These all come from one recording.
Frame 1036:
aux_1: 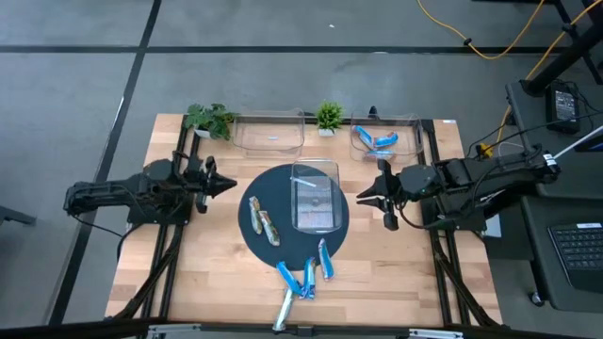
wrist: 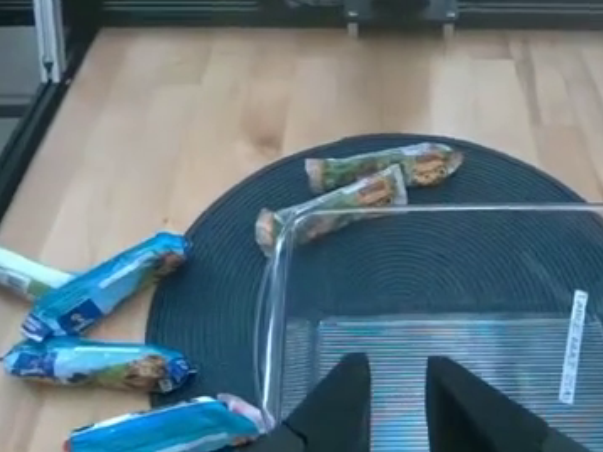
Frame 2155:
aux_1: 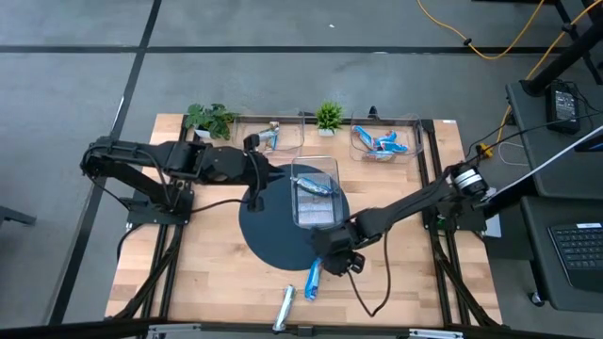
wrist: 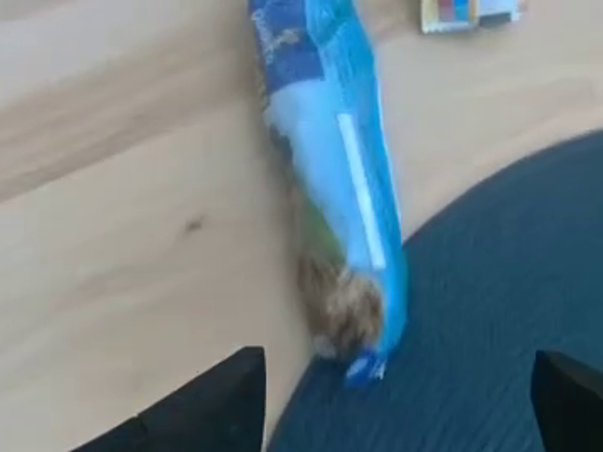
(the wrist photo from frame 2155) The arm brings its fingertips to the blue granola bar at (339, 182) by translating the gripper 1.3 centimetres to the left, 3.2 centimetres up and 5.7 centimetres forward.
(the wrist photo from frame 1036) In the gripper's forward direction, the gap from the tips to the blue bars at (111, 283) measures 27.4 centimetres.
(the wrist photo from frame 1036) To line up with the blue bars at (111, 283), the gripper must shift left.
